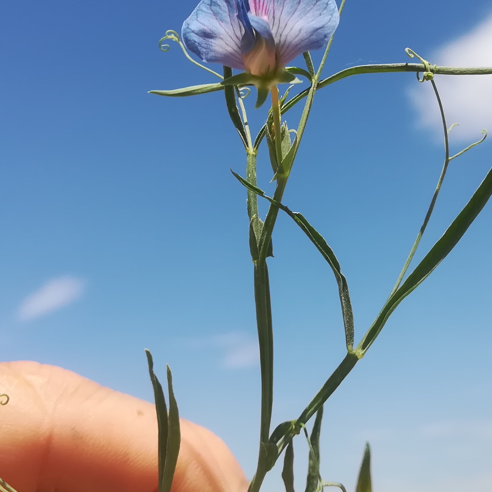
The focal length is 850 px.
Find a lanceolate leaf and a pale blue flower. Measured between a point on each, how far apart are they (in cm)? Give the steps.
Lanceolate leaf: pixel (460, 219), depth ~ 9.7 cm
Pale blue flower: pixel (260, 22), depth ~ 9.4 cm
Gap across the image ~ 3.2 cm
Depth gap = 9.7 - 9.4 = 0.3 cm
Distance = sqrt(gap across the image**2 + depth gap**2) = sqrt(3.2**2 + 0.3**2) = 3.2 cm
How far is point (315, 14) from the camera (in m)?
0.096
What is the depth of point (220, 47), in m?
0.097
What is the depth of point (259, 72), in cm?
9.8
